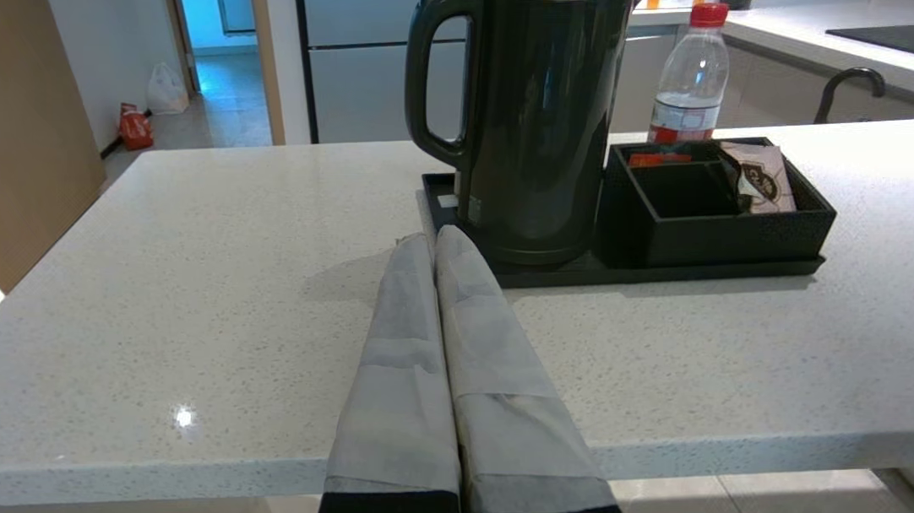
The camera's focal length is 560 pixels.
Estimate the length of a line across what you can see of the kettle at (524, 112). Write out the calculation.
True span ≈ 18.7 cm
Opposite edges: (405, 90), (608, 129)
Apparent span = sqrt((608 - 405)^2 + (129 - 90)^2) = 207 px
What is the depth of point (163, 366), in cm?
44.9
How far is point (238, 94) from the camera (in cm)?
490.8
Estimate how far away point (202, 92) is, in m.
5.001
